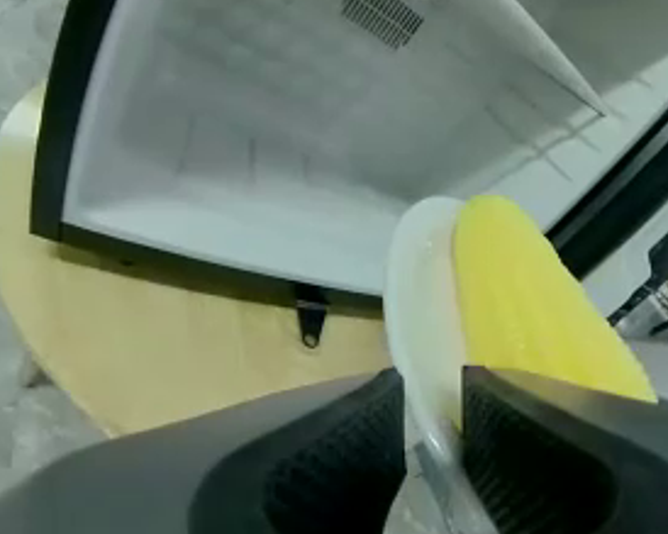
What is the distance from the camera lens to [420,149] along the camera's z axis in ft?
1.554

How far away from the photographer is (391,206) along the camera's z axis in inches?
17.97

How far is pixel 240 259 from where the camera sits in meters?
0.283

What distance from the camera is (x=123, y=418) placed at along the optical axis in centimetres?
22.4

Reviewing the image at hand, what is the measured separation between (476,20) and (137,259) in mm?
415

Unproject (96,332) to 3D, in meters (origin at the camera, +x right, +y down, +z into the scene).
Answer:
(-0.162, 0.048, 0.246)

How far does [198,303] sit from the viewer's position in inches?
11.99

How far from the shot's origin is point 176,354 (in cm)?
27.0

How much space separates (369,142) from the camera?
17.96 inches

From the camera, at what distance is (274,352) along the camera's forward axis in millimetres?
313

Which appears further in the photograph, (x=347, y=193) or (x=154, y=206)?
(x=347, y=193)

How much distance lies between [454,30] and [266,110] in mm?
239

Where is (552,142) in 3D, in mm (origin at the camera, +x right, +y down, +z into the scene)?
(227, -127, 324)

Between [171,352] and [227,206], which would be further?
[227,206]

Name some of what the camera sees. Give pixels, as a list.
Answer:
- tray [418,303]
- corn [542,303]

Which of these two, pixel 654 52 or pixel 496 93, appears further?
pixel 496 93

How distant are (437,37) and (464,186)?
18.6 cm

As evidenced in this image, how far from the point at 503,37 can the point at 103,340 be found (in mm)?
491
